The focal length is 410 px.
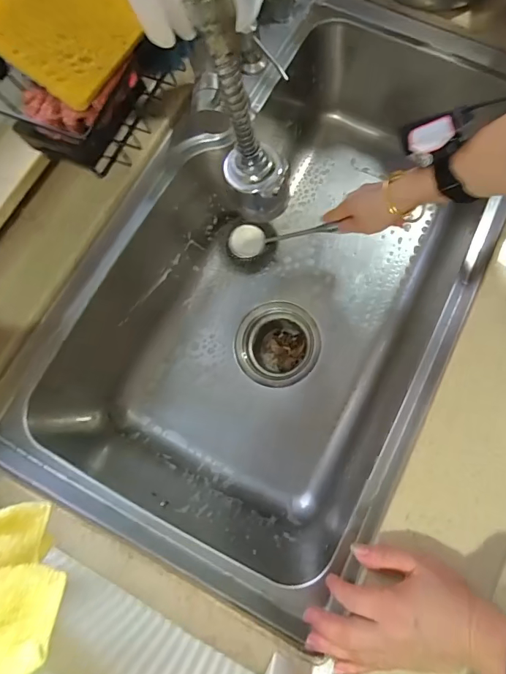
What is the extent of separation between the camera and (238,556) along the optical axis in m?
0.458

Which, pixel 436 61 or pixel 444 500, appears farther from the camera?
pixel 436 61

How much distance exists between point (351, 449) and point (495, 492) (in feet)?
0.828

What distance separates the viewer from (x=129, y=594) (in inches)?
15.89

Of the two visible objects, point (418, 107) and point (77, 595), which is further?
point (418, 107)

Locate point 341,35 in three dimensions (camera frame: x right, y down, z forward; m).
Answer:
(0.135, -0.453, 0.559)

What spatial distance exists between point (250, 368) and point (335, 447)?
17.9cm

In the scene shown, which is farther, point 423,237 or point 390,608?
point 423,237

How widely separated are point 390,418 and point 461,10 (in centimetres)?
58.2

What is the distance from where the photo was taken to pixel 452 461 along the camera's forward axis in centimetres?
39.2

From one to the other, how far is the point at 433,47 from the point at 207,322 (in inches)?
21.04

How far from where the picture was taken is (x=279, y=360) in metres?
0.733

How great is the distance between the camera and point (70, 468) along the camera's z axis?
1.607 feet

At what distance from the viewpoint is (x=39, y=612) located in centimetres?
27.1

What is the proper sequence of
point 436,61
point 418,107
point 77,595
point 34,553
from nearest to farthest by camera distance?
1. point 34,553
2. point 77,595
3. point 436,61
4. point 418,107

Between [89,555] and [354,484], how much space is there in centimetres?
33.8

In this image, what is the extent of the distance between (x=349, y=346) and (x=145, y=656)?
0.453 metres

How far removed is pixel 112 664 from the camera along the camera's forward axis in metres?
0.314

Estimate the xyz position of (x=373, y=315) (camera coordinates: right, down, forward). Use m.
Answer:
(0.207, -0.040, 0.665)

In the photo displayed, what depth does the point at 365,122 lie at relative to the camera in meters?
0.685

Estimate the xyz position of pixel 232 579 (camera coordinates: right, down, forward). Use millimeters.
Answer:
(-13, 230, 435)

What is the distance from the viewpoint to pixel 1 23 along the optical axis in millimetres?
257

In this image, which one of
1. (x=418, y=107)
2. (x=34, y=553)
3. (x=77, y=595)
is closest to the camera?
(x=34, y=553)
